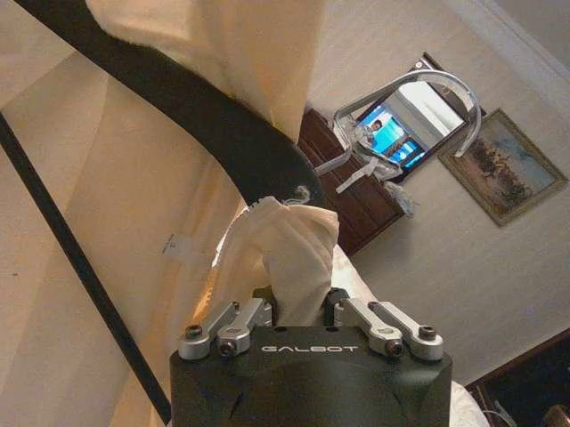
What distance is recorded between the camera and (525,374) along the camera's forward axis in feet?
9.399

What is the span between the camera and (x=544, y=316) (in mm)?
2958

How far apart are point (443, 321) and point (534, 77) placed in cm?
224.4

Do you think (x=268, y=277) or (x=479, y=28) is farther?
(x=479, y=28)

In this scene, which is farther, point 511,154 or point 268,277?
point 511,154

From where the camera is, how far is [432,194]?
125.41 inches

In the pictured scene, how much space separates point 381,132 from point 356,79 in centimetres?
57.2

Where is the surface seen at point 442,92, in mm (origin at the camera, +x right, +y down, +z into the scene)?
(1385, -1064, 2975)

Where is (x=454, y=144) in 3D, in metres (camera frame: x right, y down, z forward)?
(1.512, -0.620, 3.017)

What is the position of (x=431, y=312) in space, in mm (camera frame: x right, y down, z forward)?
(1416, 915, 3261)

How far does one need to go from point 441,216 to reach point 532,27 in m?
1.654

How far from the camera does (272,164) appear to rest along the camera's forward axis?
0.564 ft

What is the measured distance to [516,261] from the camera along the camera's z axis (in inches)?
118.19

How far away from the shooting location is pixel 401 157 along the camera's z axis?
3206mm

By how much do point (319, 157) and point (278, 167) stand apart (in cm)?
286.0

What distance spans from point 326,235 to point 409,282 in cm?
342.1

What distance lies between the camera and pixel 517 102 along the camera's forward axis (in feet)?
9.567

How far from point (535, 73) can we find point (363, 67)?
1411mm

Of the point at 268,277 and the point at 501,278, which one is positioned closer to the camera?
the point at 268,277

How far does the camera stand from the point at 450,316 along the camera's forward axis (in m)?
3.209

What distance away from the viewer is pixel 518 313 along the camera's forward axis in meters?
3.021
